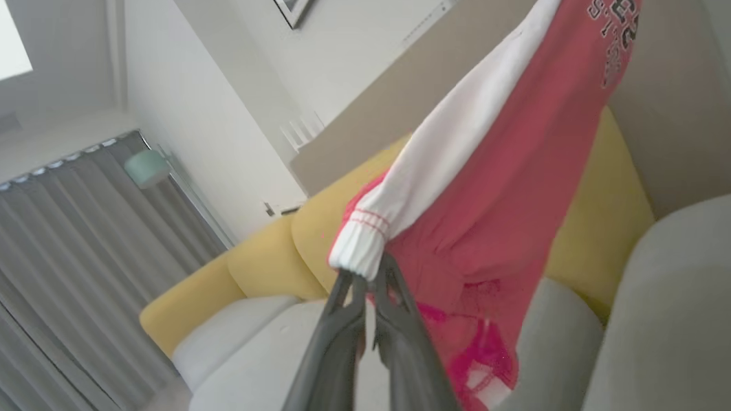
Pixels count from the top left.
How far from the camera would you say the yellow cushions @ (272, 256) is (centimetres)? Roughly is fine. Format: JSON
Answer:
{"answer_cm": 162}
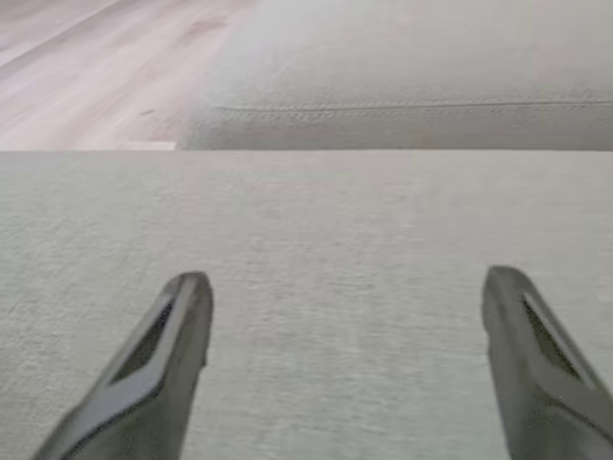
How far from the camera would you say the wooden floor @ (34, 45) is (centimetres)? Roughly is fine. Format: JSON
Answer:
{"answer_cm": 201}
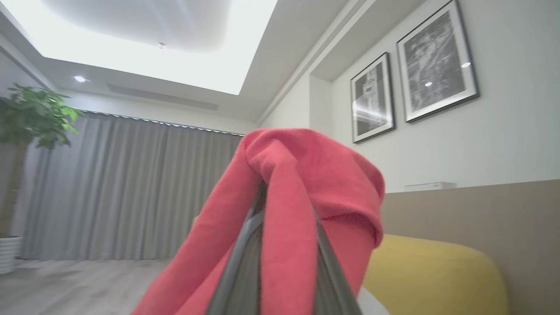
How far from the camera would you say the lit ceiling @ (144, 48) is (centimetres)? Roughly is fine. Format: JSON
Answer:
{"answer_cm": 228}
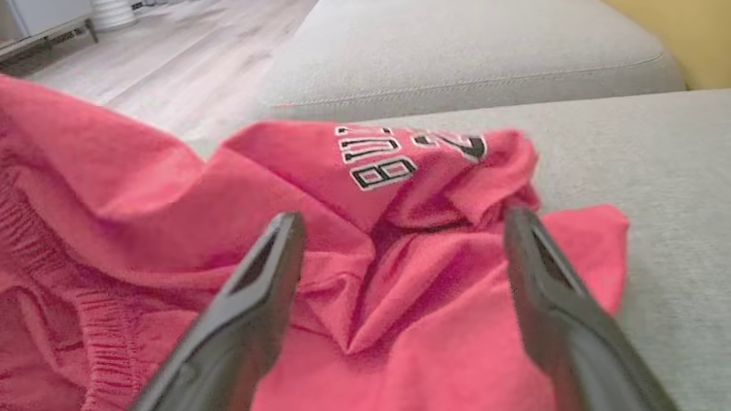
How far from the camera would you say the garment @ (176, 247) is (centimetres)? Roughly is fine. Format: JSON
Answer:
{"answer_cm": 19}
